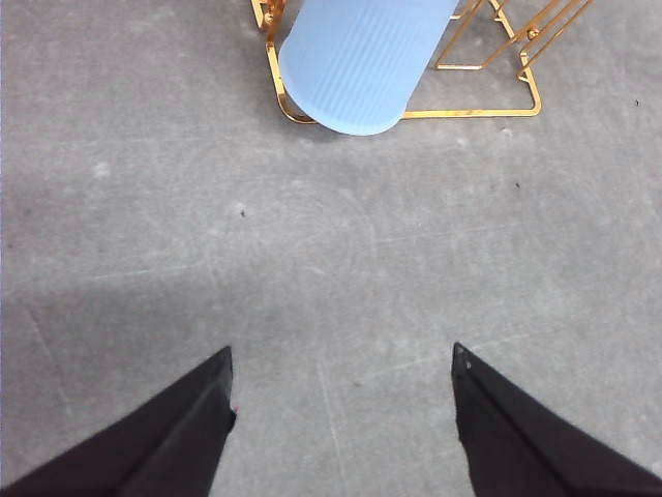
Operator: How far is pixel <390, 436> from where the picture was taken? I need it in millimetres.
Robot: Approx. 273 mm
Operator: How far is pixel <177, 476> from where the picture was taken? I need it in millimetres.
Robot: Approx. 88 mm
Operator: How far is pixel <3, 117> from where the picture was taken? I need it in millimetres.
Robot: Approx. 260 mm
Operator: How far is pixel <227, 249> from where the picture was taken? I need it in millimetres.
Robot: Approx. 278 mm
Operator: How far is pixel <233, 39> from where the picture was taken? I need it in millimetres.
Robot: Approx. 328 mm
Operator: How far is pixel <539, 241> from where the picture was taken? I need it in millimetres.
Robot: Approx. 359 mm
